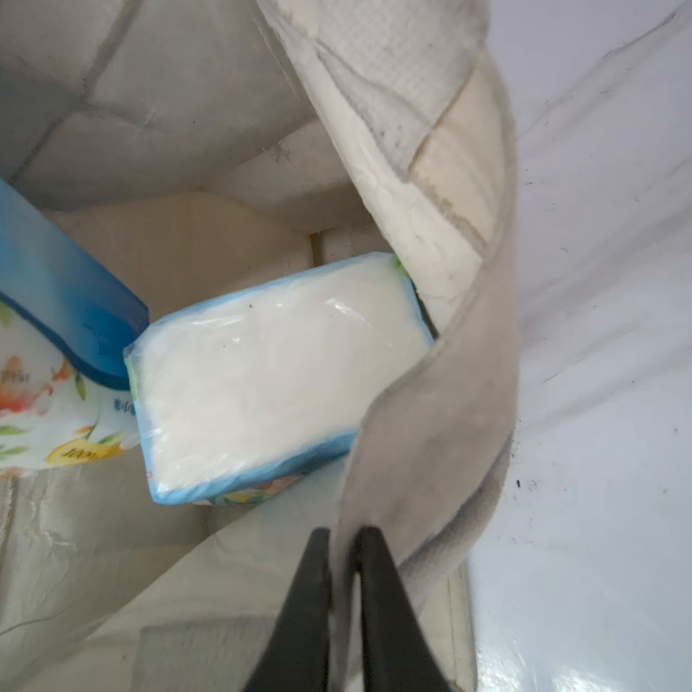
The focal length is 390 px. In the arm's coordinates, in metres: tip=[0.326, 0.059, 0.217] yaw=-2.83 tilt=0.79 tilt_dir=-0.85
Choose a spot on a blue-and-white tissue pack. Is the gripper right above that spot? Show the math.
Blue-and-white tissue pack: at (262, 371)
Where the gripper would land: (451, 477)
Gap right in the picture ≈ -0.031 m
Gap up in the picture ≈ 0.044 m
Picture right, in the arm's axes = (cos(yaw), sin(yaw)) = (cos(-2.83), sin(-2.83)) = (-0.952, -0.307)
Picture up, in the arm's axes = (-sin(yaw), cos(yaw)) = (0.307, -0.952)
Move = gap right × picture right + gap up × picture up = -0.031 × (-0.952, -0.307) + 0.044 × (0.307, -0.952) = (0.043, -0.032) m
Goal = tip + move = (0.326, 0.059) + (0.043, -0.032) = (0.369, 0.027) m
Length of the move = √(0.043² + (-0.032)²) = 0.054 m
Lined up (within 0.02 m)? 0.054 ≥ 0.02, so no
